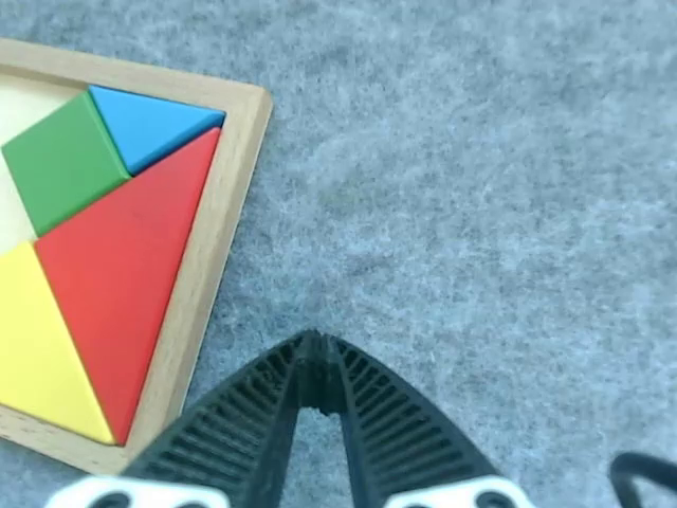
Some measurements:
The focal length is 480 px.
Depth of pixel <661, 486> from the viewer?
5 inches
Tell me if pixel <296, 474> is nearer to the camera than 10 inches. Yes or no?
Yes
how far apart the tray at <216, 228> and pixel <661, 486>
5 inches
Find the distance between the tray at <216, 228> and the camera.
5 inches
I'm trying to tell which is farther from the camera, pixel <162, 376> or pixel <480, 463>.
Pixel <162, 376>
